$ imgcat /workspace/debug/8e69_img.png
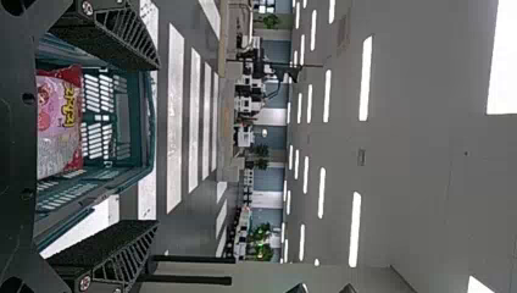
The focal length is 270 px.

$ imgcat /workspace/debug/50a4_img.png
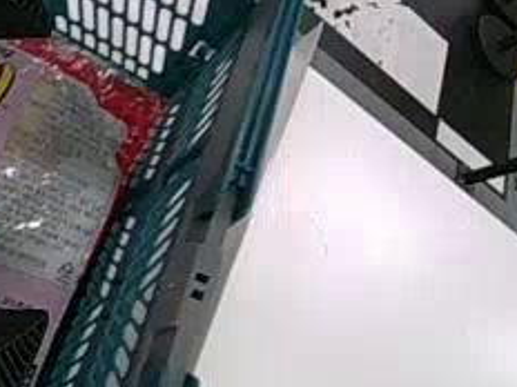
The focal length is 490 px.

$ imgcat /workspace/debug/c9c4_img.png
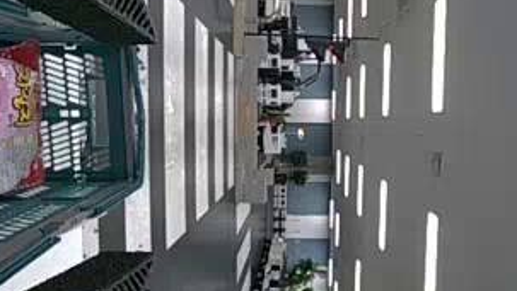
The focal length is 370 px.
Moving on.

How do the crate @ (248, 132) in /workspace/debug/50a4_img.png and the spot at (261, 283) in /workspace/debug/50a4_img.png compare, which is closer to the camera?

crate @ (248, 132) in /workspace/debug/50a4_img.png

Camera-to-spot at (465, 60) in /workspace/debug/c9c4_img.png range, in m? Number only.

3.33

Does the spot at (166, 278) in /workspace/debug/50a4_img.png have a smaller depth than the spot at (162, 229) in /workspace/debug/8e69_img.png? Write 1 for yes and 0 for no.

1

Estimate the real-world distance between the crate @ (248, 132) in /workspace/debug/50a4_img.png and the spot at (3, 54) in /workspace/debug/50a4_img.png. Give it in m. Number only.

0.14

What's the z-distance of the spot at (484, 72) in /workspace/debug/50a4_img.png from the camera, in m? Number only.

2.16

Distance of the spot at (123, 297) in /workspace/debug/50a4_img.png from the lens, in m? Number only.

0.20

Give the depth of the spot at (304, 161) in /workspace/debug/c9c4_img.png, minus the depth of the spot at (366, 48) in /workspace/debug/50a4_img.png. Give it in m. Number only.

12.18

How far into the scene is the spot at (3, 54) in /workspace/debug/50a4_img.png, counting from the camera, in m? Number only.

0.23

